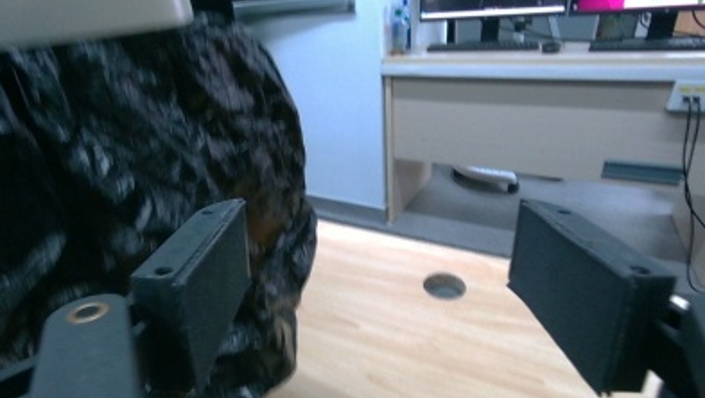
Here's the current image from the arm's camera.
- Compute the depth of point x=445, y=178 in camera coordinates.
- 220.6 cm
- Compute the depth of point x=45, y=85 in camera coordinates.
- 12.4 cm
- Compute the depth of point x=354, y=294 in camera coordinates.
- 46.0 cm
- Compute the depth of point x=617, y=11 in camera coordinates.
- 140.7 cm
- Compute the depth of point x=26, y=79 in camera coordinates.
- 12.1 cm
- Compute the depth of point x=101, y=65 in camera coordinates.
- 13.4 cm
